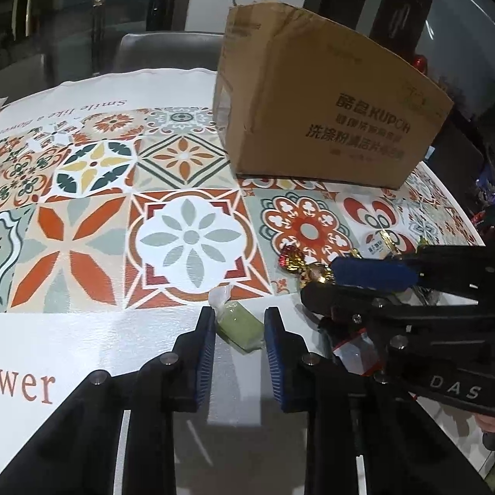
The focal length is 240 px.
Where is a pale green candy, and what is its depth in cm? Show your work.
Pixel: (237, 322)
Edge pixels: (230, 339), (252, 314)
Span in pixels = √((252 − 230)² + (339 − 314)²) = 33 px
Real span ≈ 1.8 cm
Distance from the camera = focal length × real span / span in pixels = 240 × 1.8 / 33 = 13.1 cm
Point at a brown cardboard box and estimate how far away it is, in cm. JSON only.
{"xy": [310, 99], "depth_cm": 14.6}
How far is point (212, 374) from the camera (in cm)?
11.2
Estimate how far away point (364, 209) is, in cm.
22.1
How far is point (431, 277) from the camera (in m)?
0.11
